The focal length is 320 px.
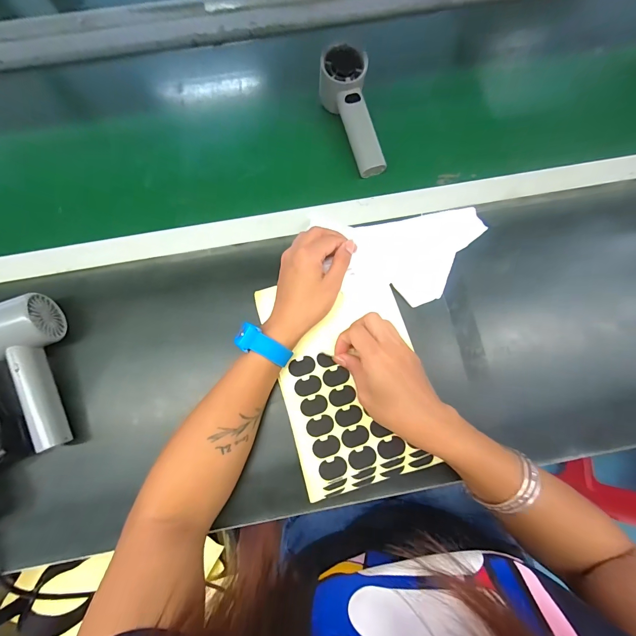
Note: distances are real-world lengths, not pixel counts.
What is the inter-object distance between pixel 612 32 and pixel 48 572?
1125mm

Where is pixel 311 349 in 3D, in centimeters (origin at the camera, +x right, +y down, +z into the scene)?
(-0.8, 3.5, 35.2)

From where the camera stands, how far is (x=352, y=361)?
1.061ft

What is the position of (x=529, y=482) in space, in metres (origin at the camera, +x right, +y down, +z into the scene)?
(0.185, 0.144, 0.278)

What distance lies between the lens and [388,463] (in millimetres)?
330

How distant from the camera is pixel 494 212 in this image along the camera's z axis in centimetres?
38.8

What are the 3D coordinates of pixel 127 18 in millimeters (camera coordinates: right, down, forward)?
(-269, -423, 447)

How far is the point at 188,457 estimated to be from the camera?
11.11 inches

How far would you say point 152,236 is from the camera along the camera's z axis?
0.379 meters

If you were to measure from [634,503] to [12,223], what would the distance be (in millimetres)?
1564

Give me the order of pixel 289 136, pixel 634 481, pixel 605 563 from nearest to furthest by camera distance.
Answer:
pixel 605 563 < pixel 289 136 < pixel 634 481

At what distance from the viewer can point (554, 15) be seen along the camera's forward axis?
0.506 m

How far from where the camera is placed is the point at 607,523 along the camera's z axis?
0.886 ft

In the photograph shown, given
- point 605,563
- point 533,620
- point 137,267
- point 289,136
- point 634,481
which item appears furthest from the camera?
point 634,481

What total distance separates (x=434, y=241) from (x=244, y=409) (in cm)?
28.7

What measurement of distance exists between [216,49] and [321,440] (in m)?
0.571

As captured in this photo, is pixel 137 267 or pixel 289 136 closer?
pixel 137 267

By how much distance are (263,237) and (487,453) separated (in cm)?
32.3

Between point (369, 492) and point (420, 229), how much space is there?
0.301 metres

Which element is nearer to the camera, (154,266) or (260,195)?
(154,266)

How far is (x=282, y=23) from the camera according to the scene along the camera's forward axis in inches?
18.93

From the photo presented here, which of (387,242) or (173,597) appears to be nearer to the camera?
(173,597)

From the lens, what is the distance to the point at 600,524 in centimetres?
27.1
